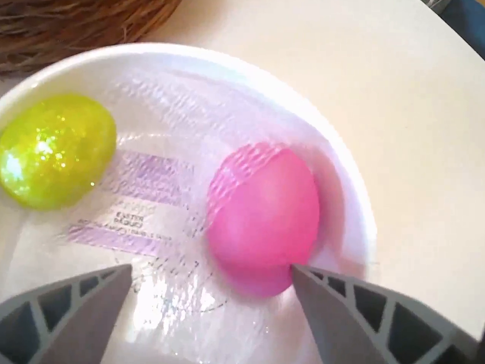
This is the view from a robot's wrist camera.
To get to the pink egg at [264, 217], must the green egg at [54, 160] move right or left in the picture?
Right

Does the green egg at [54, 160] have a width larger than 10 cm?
No

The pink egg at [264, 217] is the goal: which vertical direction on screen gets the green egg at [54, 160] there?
Down

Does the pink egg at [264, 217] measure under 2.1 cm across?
No

